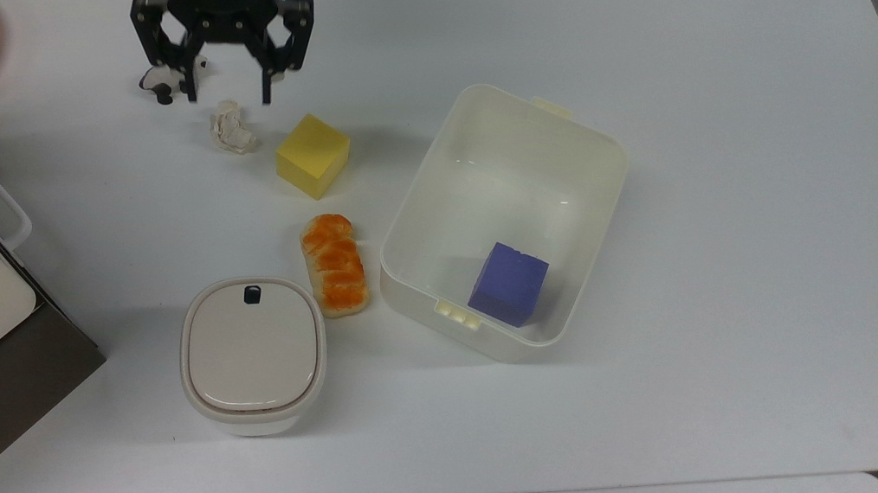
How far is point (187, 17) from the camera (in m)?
0.596
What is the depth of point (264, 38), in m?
0.624
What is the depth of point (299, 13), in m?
0.597
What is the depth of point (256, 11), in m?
0.591
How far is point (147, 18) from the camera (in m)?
0.595
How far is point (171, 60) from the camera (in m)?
0.638
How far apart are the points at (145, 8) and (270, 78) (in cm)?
12.0
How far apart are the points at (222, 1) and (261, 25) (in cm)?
5.8
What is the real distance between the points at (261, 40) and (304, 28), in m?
0.042
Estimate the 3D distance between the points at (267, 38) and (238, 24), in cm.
4.1
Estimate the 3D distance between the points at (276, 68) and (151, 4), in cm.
11.2
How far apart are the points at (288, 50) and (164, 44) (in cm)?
10.4
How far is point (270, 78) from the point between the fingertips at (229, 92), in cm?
4.6
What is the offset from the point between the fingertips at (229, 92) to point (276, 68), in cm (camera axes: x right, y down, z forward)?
4.4, -1.5, -4.0
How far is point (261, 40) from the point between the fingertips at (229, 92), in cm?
7.3
